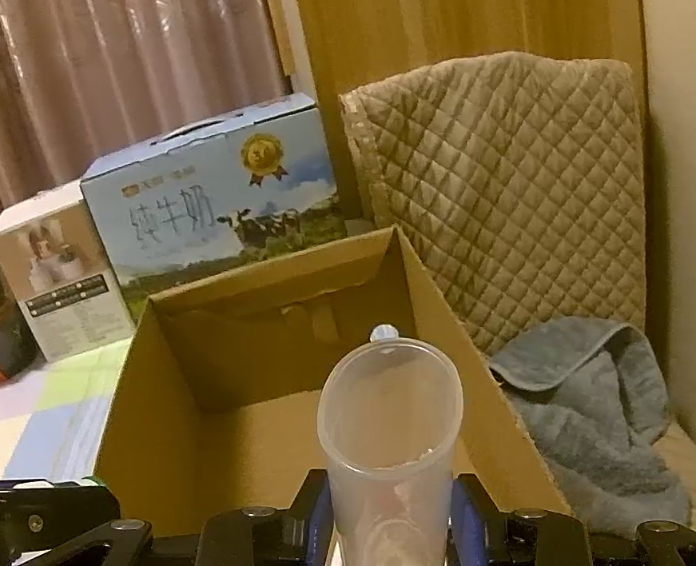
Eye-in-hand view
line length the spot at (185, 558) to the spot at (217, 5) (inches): 64.1
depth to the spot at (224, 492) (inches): 17.1
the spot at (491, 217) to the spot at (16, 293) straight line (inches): 24.5
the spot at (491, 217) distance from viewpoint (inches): 31.6
